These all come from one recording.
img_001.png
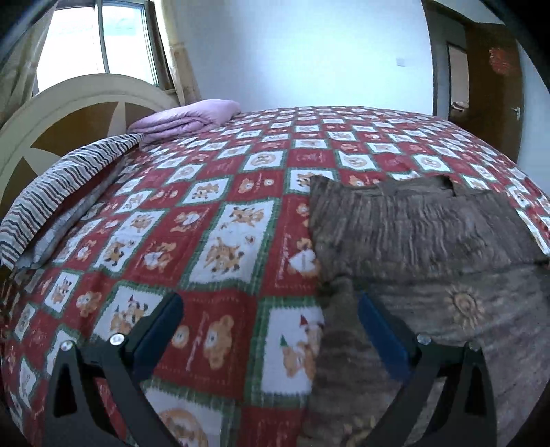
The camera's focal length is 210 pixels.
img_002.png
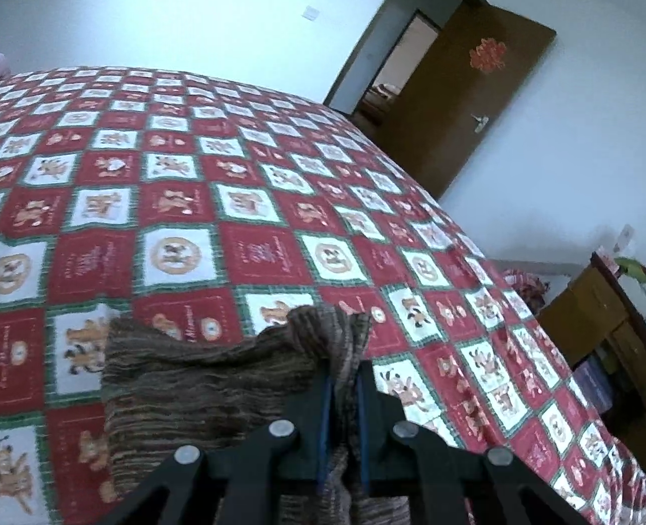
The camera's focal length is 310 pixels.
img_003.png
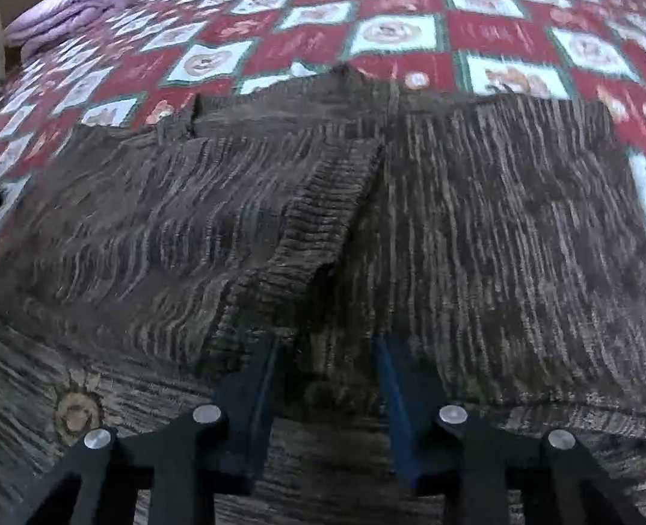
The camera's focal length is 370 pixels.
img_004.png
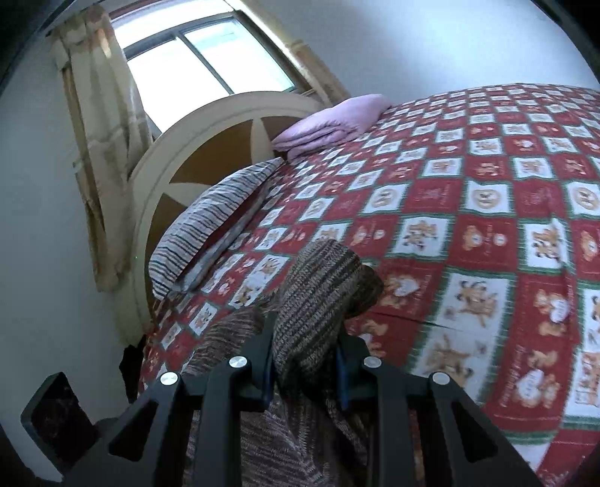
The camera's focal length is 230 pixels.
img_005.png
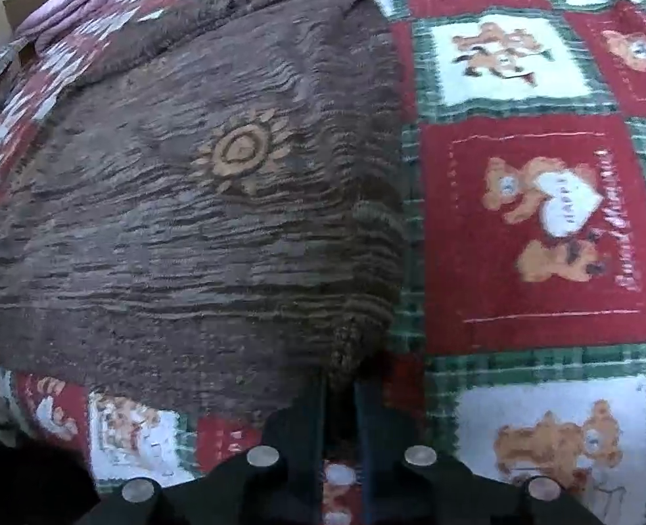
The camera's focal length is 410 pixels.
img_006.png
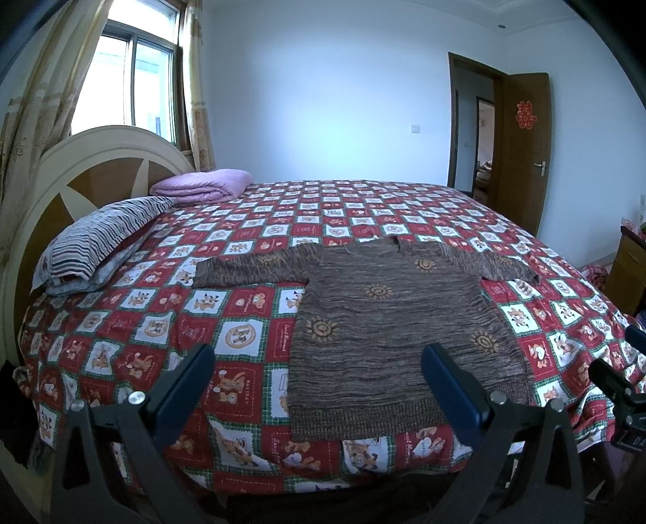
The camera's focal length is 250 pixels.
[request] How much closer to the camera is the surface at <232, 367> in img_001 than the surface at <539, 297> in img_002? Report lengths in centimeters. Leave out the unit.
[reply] 130.4
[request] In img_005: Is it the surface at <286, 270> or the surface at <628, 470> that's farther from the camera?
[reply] surface at <286, 270>
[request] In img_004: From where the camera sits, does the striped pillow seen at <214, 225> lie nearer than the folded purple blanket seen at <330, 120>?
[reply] Yes.
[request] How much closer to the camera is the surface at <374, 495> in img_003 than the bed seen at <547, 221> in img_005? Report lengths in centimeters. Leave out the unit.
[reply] 3.0
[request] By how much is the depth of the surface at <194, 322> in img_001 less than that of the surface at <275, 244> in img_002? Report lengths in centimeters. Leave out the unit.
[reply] 19.1
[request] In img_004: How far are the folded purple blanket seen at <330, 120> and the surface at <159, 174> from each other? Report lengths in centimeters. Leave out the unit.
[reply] 75.1
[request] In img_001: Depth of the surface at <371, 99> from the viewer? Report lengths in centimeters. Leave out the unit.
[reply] 153.9
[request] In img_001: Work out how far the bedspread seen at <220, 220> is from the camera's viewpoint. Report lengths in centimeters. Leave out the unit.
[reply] 27.5
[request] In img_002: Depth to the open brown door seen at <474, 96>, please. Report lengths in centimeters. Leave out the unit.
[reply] 186.6
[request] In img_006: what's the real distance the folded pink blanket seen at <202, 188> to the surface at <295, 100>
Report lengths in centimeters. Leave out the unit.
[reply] 148.0
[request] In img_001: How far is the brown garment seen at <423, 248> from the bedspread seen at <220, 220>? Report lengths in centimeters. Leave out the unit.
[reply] 25.1
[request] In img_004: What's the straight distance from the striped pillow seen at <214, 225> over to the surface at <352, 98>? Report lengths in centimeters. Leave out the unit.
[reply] 86.1
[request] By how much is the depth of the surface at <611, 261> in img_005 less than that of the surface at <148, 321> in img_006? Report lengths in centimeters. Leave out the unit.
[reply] 26.6
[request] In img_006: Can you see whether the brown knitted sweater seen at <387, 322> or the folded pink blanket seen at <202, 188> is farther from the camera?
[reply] folded pink blanket
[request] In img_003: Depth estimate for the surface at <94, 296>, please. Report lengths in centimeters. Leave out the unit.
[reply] 16.1
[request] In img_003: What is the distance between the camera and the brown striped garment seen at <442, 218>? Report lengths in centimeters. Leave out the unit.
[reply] 14.3
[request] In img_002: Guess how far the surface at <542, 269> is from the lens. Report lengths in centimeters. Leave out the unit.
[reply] 158.4
